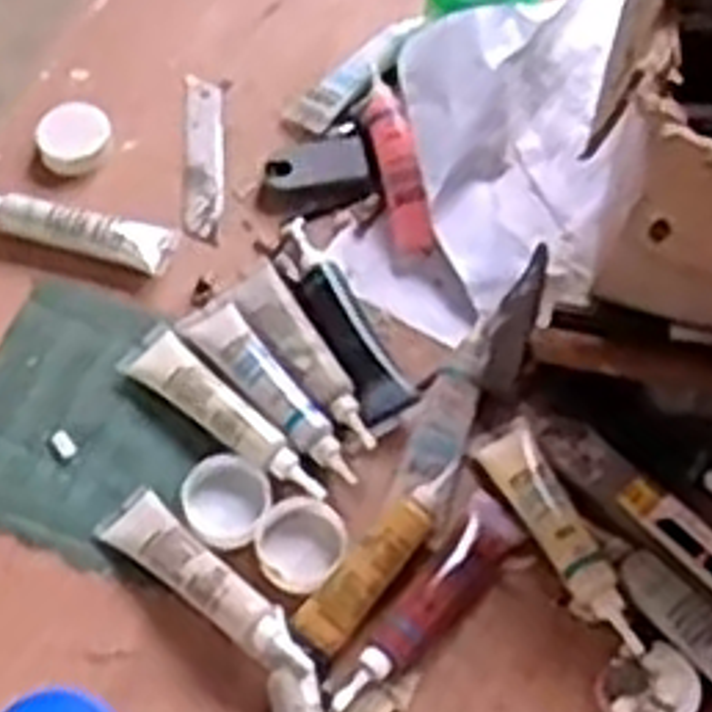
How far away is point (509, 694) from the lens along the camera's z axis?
605 mm

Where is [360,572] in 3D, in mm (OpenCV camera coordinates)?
(1, 83, 613)

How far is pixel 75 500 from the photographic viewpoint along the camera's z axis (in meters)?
0.642

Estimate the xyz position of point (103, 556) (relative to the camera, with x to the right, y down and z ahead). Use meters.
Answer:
(-0.101, 0.080, 0.629)

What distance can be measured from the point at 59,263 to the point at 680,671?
315mm

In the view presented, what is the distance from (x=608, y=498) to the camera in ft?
2.097

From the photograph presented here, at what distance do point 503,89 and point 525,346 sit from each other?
0.124 m

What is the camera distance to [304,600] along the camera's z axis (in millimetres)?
615

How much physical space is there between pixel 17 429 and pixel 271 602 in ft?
0.436

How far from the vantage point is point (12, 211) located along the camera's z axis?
27.58 inches

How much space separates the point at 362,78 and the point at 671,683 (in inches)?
12.22

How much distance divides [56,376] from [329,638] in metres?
0.169

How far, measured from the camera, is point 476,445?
0.659 m

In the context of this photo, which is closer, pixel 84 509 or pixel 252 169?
pixel 84 509

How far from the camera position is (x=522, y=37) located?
713mm

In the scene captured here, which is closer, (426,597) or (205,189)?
(426,597)

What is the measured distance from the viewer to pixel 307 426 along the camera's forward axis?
0.648 meters

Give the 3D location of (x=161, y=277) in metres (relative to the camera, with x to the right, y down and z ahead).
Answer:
(-0.088, -0.035, 0.698)

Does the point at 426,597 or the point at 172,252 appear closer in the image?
the point at 426,597

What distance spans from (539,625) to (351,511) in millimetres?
85

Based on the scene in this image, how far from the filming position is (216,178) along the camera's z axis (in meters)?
0.728
